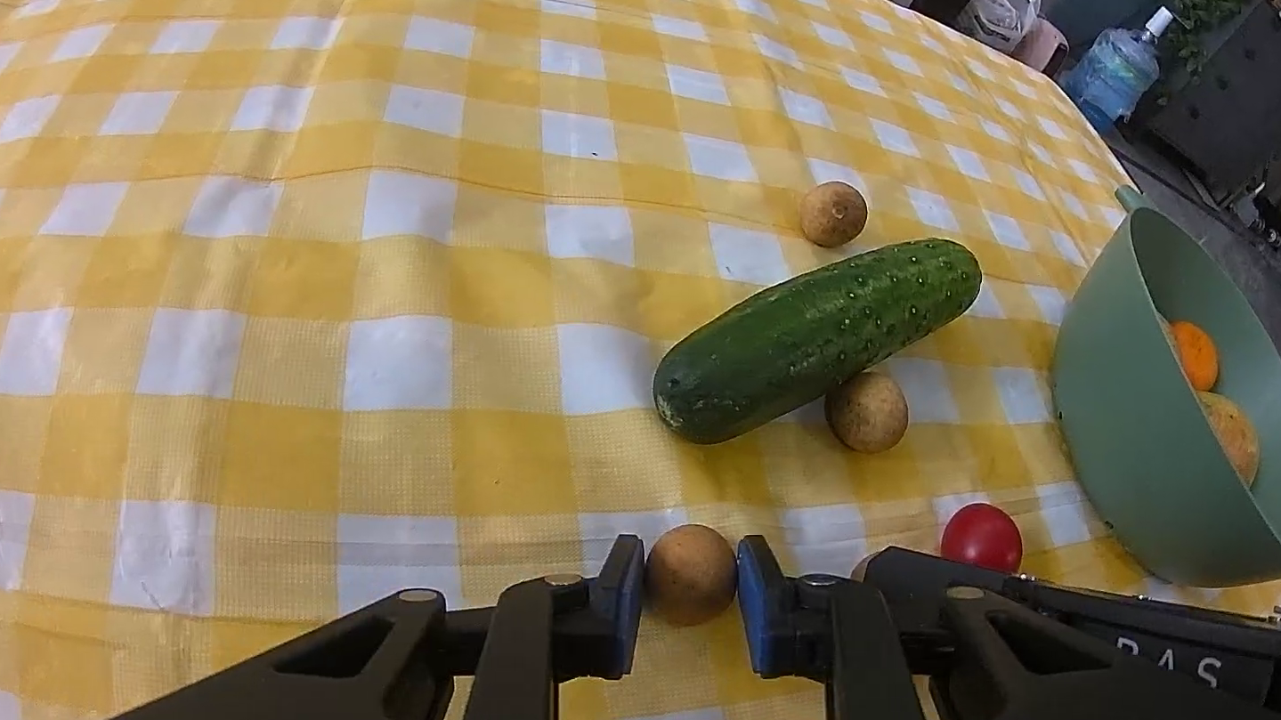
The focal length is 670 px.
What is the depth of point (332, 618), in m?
0.132
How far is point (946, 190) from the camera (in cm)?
34.3
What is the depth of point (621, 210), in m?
0.232
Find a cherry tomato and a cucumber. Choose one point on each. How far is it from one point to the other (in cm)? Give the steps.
Cherry tomato: pixel (985, 537), depth ≈ 19.4 cm
Cucumber: pixel (801, 336), depth ≈ 18.7 cm
Offset across the image ≈ 8.7 cm
Depth offset = 19.4 - 18.7 = 0.7 cm
Straight-line distance = √(offset across the image² + depth offset²) = √(8.7² + 0.7²) = 8.7 cm
